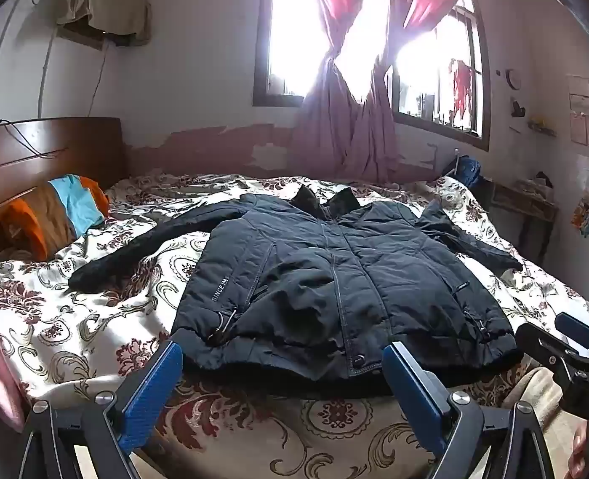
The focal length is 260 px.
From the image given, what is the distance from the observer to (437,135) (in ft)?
4.96

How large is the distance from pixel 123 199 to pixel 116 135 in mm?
506

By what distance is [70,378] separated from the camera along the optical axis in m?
0.21

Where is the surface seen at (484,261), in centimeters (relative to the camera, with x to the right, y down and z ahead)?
(54.3, 4.4, 59.6)

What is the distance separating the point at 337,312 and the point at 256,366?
0.12m

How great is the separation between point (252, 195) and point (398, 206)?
0.42 meters

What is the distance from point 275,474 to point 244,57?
174.9 centimetres

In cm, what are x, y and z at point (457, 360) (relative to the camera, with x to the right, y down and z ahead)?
(20.2, 13.8, 24.5)

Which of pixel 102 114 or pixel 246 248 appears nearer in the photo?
pixel 246 248

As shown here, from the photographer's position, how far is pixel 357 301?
12.87 inches

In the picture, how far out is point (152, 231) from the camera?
51.9cm

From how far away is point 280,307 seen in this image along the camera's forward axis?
29.5cm

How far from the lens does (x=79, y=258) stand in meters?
0.51

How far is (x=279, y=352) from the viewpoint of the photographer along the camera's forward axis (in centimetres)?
25.4

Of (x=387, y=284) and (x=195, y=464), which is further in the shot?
(x=387, y=284)

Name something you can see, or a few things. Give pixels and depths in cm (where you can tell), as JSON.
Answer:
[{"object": "dark navy padded jacket", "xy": [328, 282], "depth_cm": 37.6}, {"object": "wooden headboard", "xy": [13, 167]}, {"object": "small desk", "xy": [526, 206]}]

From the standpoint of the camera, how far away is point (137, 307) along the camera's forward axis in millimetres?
312

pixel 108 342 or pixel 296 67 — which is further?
pixel 296 67
